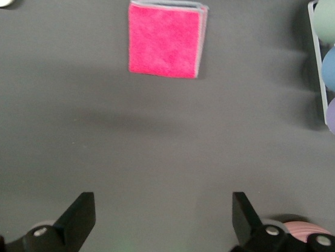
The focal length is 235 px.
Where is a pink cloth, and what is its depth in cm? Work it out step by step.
Position in the image: (166, 38)
Opposite edges: (161, 76), (169, 0)
Size in the image = sqrt((169 - 161)^2 + (76 - 0)^2) = 76 px
True size: about 12.2 cm
Distance = focal length * true size / size in the image = 235 * 12.2 / 76 = 37.7 cm
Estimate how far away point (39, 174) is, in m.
0.517
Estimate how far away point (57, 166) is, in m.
0.506
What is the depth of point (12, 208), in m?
0.556
